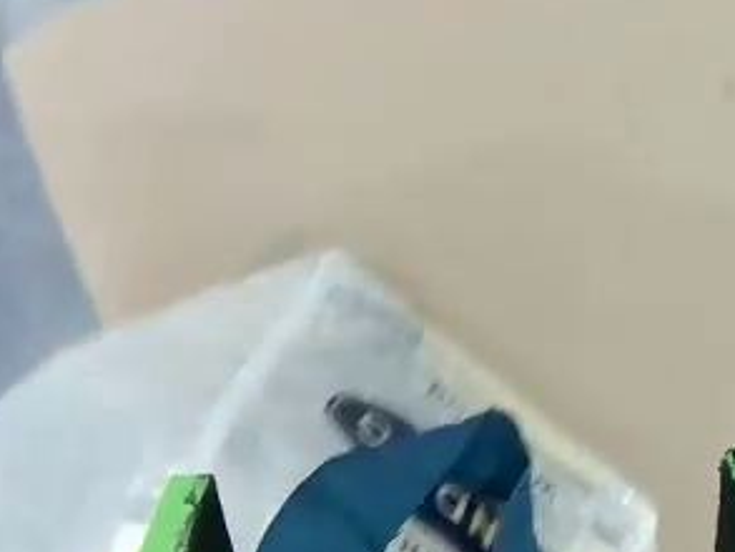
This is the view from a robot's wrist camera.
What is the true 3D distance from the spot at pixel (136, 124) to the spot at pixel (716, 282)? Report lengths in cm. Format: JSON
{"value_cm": 33.8}
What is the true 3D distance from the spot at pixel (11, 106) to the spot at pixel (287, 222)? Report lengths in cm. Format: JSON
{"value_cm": 120.3}
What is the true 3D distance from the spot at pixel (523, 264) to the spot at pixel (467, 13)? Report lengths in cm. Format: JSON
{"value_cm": 13.9}
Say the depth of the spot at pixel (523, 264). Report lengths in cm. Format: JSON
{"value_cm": 48.3}
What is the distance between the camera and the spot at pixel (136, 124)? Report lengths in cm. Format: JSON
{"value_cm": 50.7}
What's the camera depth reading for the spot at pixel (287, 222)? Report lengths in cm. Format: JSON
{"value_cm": 50.0}
